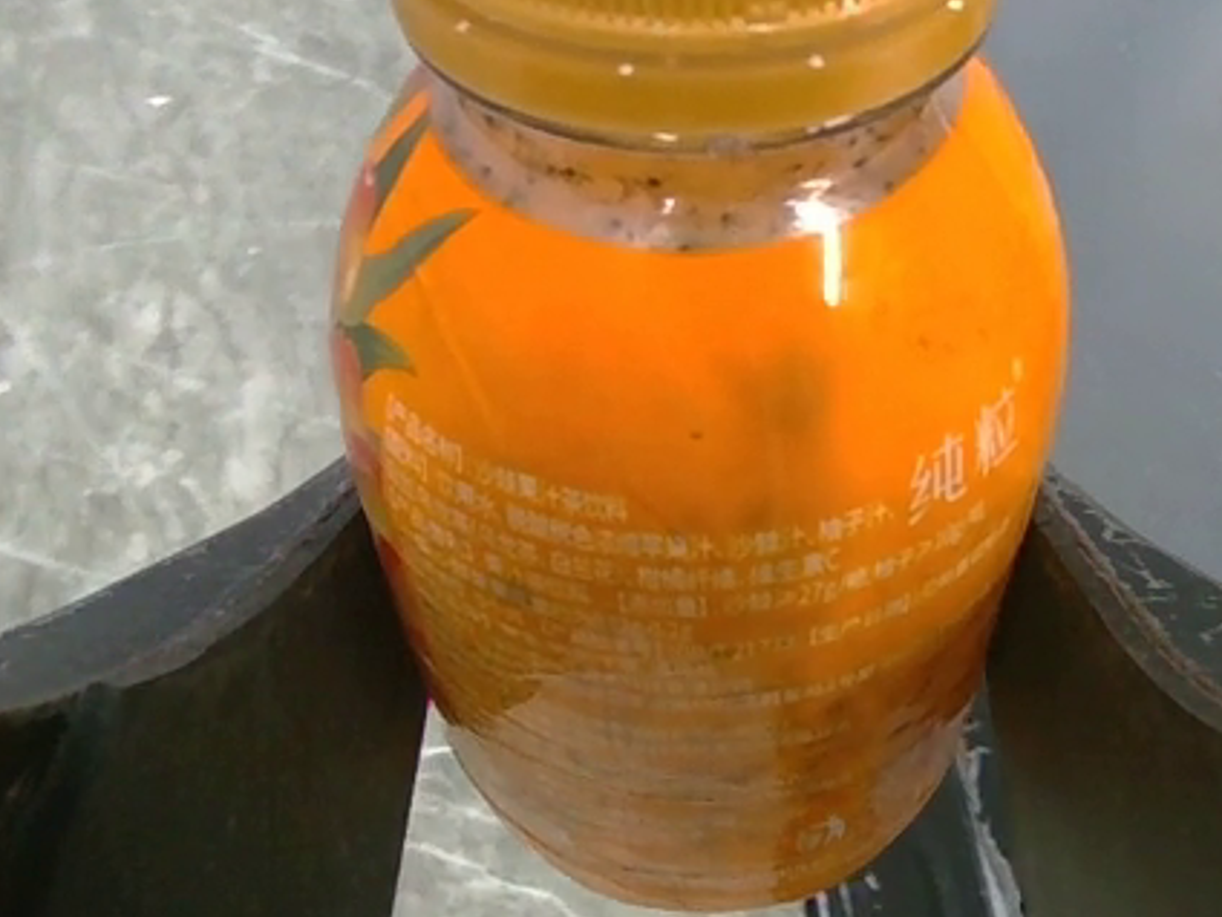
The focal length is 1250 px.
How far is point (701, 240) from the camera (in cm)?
8.0
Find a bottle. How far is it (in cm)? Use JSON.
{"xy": [698, 344], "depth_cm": 8.2}
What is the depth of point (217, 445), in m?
0.424
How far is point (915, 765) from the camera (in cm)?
12.0
